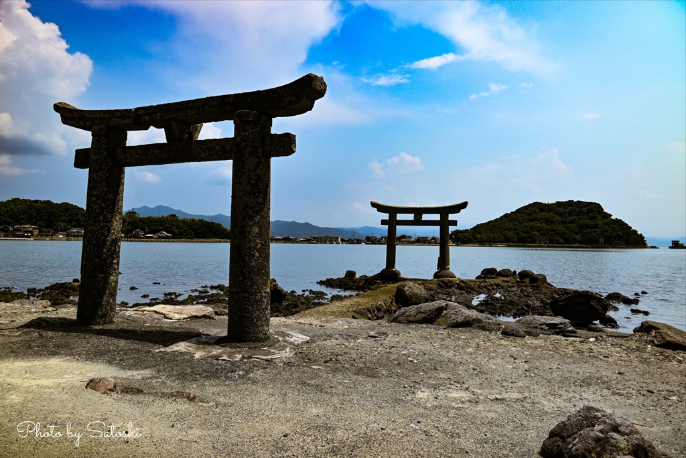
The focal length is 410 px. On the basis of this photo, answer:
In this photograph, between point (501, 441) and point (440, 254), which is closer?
point (501, 441)

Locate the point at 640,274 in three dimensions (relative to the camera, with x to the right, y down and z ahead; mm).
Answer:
(35445, 5382, 48500)

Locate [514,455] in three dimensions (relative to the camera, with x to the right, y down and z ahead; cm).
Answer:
(159, 210, 378)

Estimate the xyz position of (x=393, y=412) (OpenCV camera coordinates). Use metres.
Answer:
(0.59, 2.12, 4.72)

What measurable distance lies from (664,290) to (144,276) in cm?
4268

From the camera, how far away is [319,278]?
3838cm

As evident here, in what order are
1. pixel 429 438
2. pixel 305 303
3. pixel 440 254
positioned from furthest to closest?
pixel 440 254 > pixel 305 303 > pixel 429 438

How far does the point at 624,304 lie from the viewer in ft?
81.8

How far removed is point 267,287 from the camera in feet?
25.4

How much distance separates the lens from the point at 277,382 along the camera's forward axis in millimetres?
5625

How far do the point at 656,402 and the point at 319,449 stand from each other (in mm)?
5079

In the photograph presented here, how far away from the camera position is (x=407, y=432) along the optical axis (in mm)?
4160

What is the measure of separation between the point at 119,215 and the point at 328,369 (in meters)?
6.03

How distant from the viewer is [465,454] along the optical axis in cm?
374

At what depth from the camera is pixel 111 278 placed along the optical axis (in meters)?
9.02

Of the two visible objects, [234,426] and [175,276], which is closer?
[234,426]

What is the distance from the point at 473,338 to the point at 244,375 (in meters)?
5.67

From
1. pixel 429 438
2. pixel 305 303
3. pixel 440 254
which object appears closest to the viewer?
pixel 429 438

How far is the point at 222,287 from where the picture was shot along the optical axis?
27.5 metres

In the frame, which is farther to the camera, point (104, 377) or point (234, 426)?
point (104, 377)

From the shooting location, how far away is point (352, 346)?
7906 mm

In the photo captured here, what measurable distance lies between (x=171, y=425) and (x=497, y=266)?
54.2 metres

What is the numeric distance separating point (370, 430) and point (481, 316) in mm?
7723
